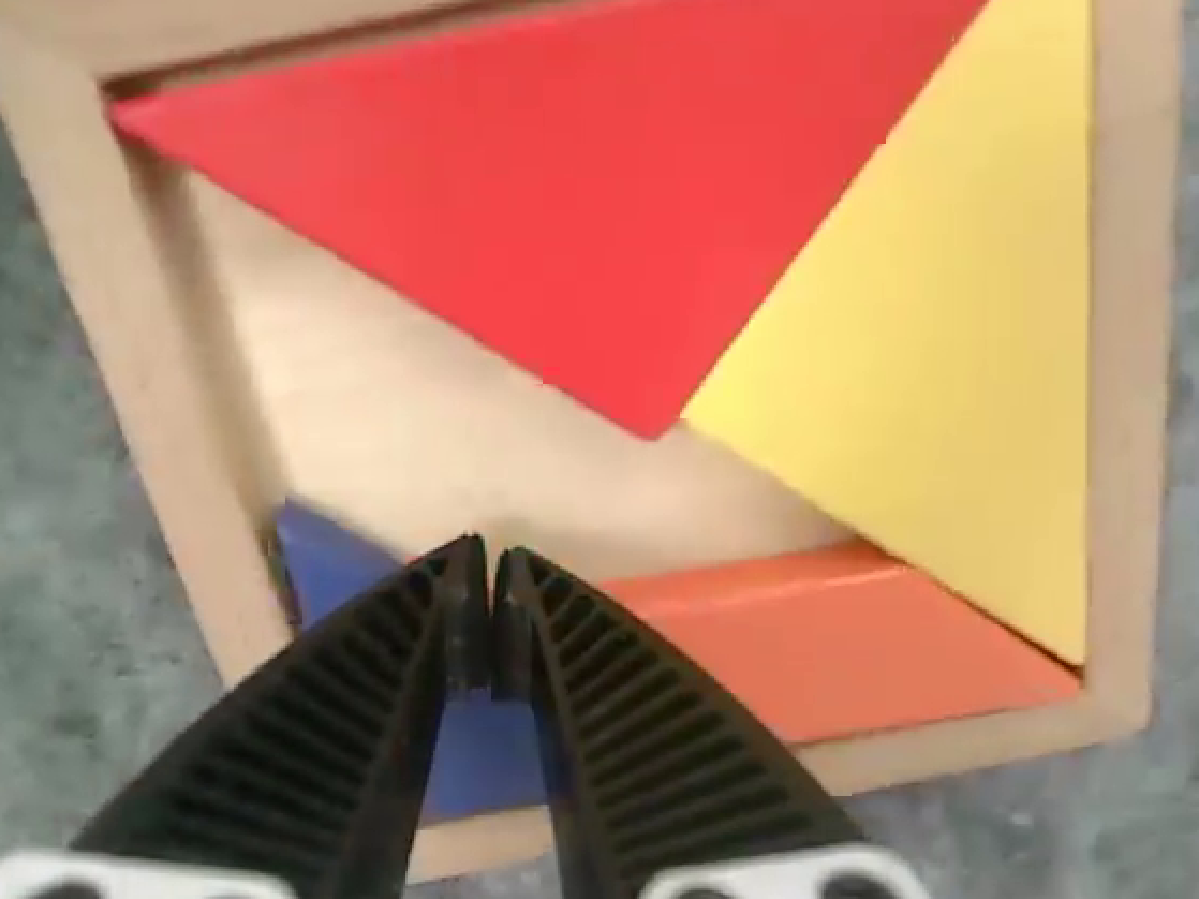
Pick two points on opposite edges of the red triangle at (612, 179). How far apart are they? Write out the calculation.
Actual span ≈ 4.7 cm
Opposite edges: (574, 6), (666, 425)
Apparent span = √((666 - 574)² + (425 - 6)²) = 429 px
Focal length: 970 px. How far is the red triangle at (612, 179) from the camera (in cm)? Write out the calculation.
Depth = focal length · actual span / apparent span = 970 · 4.7 / 429 = 10.6 cm
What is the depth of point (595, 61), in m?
0.10
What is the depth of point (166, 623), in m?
0.13
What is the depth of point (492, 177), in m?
0.10
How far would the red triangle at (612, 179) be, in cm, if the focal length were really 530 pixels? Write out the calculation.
Depth = focal length · actual span / apparent span = 530 · 4.7 / 429 = 5.8 cm
